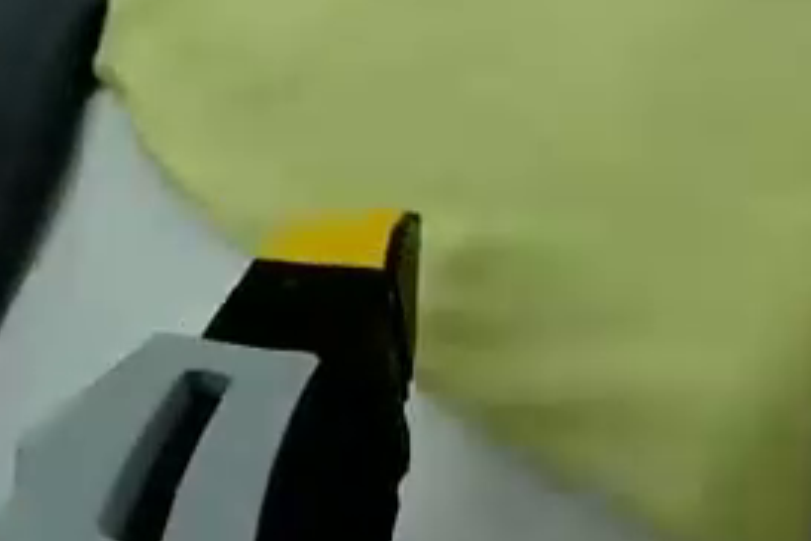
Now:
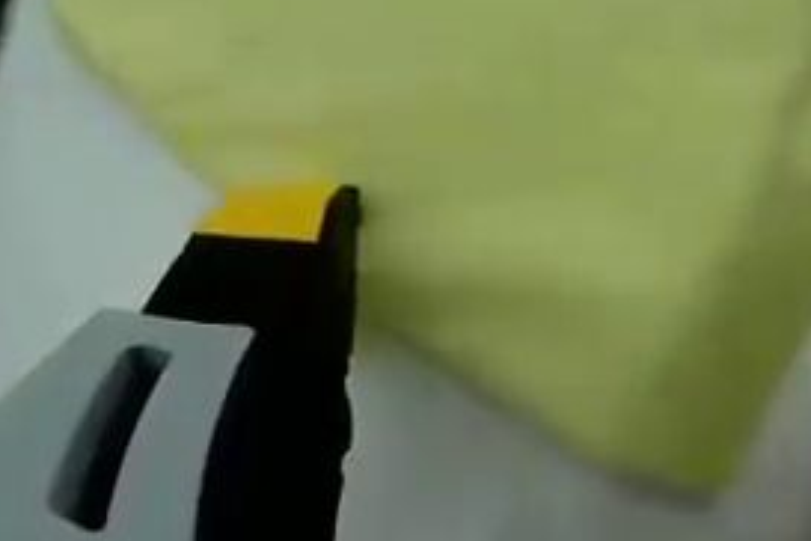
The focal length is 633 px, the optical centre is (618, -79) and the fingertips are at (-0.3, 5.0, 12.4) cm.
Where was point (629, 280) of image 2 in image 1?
[689, 379]
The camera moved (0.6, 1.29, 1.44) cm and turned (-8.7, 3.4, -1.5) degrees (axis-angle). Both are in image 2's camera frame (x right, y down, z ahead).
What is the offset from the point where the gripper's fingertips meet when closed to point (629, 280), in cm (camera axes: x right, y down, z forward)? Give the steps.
In image 1: (689, 379)
Lens distortion: too large to triangulate
Depth by eye ≈ 10.8 cm
Right of the camera ≈ 0.2 cm
Down from the camera ≈ 6.9 cm
Offset = (right, down, depth) − fingertips = (0.2, 6.9, 10.8) − (-0.3, 5.0, 12.4) = (0.5, 1.9, -1.6) cm
Between the fingers? no
